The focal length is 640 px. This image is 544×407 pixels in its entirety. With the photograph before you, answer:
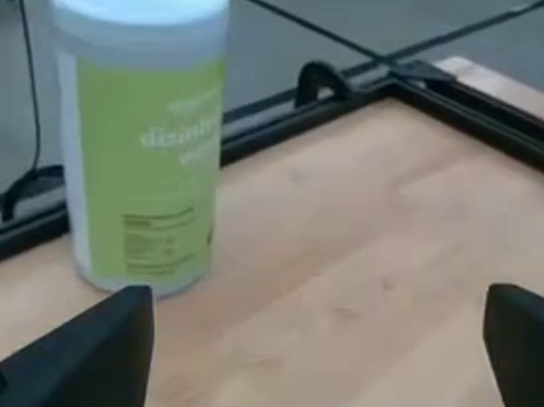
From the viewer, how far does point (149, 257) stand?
0.44m

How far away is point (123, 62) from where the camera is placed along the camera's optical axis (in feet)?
1.15

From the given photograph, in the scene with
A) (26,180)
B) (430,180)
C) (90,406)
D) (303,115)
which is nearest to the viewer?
(90,406)

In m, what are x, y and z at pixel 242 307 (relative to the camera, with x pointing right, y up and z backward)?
(-0.022, -0.076, -0.469)

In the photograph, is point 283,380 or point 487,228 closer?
point 283,380

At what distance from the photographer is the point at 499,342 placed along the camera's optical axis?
103 mm

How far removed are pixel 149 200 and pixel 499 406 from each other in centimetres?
26.4

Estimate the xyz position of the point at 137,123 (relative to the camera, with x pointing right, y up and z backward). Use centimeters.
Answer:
(-7.9, 4.7, -37.3)

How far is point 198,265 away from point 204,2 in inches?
7.62

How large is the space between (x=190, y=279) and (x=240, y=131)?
20.7 centimetres

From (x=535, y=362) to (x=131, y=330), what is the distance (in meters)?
0.06

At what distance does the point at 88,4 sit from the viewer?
349 millimetres

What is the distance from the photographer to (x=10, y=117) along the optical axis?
7.321 feet

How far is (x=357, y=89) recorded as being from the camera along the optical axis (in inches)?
28.42

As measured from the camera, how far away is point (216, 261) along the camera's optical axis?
50.5 centimetres

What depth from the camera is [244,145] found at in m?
0.62

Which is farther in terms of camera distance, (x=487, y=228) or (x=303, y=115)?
(x=303, y=115)

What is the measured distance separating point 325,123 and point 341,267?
225 millimetres

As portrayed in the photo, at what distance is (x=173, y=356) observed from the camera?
428 mm

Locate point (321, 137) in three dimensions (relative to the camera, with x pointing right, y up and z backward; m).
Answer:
(0.051, 0.069, -0.672)

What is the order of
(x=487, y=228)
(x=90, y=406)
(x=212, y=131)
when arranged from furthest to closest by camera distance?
(x=487, y=228), (x=212, y=131), (x=90, y=406)

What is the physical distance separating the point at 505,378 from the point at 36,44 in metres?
2.90

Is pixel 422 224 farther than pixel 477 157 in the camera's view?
No
